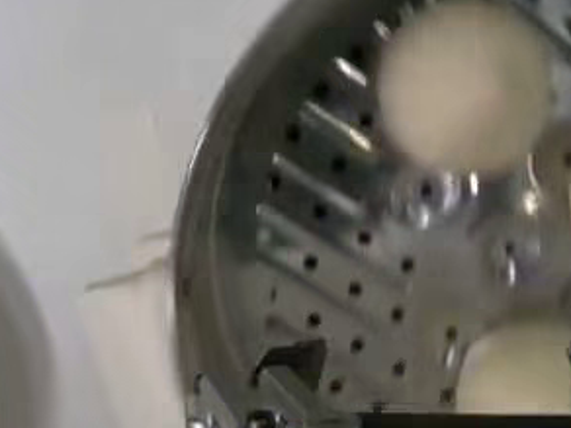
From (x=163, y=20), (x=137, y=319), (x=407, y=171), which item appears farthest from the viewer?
(x=163, y=20)

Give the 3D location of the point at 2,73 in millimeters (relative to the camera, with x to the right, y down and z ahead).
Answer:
(-166, -85, 431)

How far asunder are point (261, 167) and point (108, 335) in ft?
0.296

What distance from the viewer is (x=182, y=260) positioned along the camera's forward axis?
0.243m

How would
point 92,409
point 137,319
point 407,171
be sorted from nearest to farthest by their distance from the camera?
point 137,319 → point 407,171 → point 92,409

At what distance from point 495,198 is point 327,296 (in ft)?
0.299

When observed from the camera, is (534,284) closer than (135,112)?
Yes

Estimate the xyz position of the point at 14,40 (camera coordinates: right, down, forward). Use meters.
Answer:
(-0.158, -0.105, 0.428)

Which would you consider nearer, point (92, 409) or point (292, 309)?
point (292, 309)

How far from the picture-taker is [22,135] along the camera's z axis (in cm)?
43.9

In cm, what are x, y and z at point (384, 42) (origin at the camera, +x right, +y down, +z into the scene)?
(4.3, -7.4, 27.7)

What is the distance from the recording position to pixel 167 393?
0.876 feet

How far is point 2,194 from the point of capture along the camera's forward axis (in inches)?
17.55

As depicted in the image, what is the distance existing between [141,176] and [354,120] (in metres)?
0.200

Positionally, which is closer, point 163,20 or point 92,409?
point 163,20

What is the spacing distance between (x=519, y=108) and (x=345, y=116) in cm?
7.7

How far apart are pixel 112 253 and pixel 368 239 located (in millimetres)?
214

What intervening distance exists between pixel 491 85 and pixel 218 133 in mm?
106

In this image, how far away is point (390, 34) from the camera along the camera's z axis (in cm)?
27.6

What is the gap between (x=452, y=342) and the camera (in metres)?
0.309

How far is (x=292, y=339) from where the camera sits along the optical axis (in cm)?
30.7

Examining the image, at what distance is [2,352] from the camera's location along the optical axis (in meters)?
0.465

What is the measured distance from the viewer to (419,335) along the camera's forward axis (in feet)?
1.009
